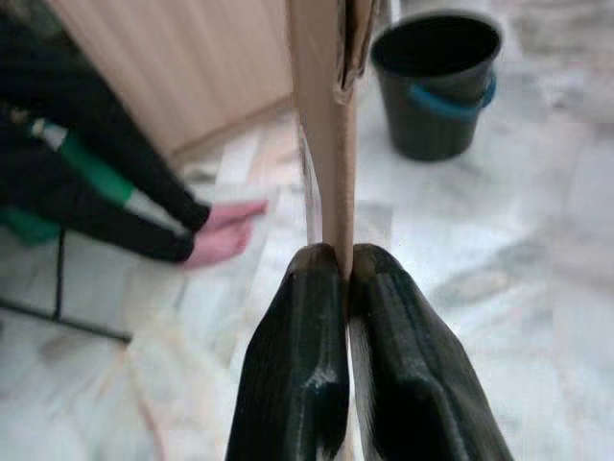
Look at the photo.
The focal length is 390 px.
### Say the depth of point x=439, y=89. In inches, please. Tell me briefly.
Somewhere near 33.4 inches.

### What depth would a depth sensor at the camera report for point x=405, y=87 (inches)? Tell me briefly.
Roughly 34.1 inches.

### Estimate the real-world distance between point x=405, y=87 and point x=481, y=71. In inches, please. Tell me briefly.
Looks like 6.4 inches.

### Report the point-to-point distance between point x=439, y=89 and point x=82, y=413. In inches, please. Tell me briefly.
Around 42.9 inches, point to point.

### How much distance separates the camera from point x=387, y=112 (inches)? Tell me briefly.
39.7 inches or so.

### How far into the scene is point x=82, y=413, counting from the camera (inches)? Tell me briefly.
That's 35.4 inches.

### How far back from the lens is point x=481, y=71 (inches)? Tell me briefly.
33.1 inches or so.

